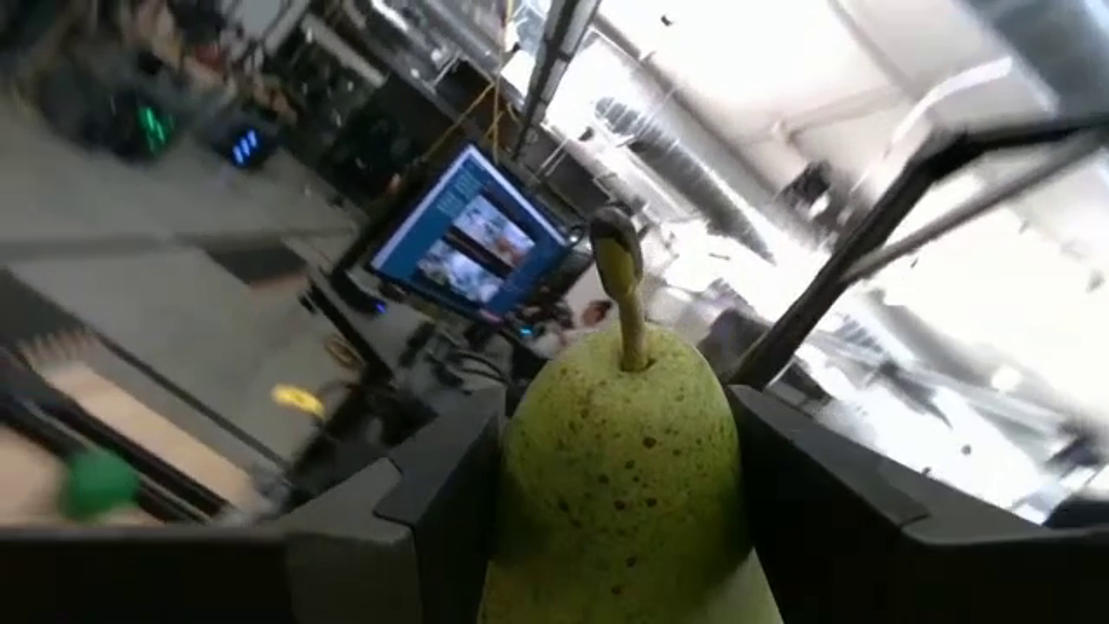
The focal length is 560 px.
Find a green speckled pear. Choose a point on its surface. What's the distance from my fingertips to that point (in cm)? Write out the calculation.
Where the fingertips would meet: at (611, 415), depth ~ 11.0 cm
Green speckled pear: at (621, 548), depth ~ 8.0 cm
Ahead = object depth - fingertip depth = 8.0 - 11.0 = -3.0 cm
Right of the fingertips ~ -0.1 cm
Down from the fingertips ~ 1.4 cm
Distance = sqrt(ahead**2 + right**2 + down**2) = sqrt((-3.0)**2 + (-0.1)**2 + 1.4**2) = 3.3 cm
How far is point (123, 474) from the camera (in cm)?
64.3
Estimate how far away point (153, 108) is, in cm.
402.8
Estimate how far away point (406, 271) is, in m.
1.493
